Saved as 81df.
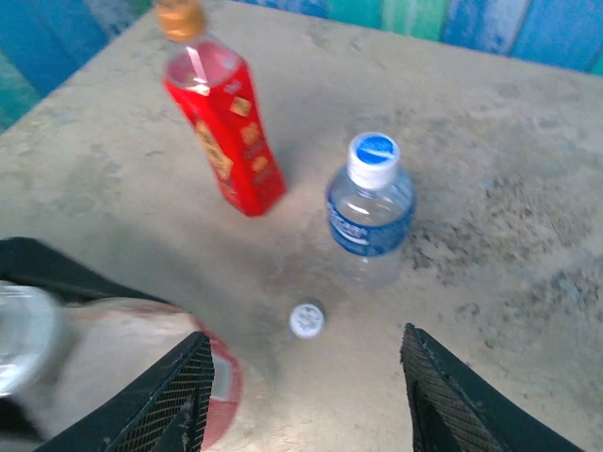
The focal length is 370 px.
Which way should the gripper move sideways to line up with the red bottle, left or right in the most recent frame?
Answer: left
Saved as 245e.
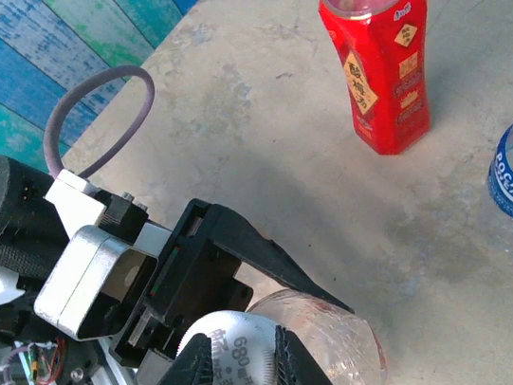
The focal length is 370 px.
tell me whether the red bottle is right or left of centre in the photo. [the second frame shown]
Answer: right
